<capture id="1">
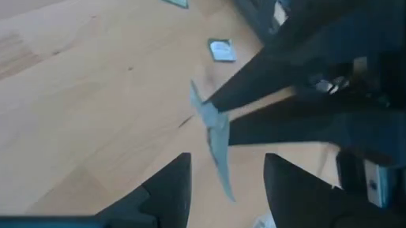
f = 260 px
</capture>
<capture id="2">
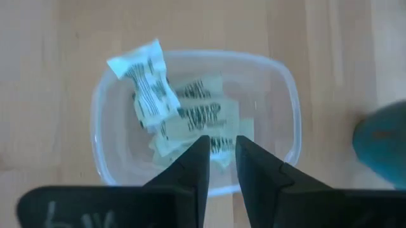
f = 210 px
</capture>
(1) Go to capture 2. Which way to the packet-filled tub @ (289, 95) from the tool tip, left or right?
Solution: Right, judging by the image.
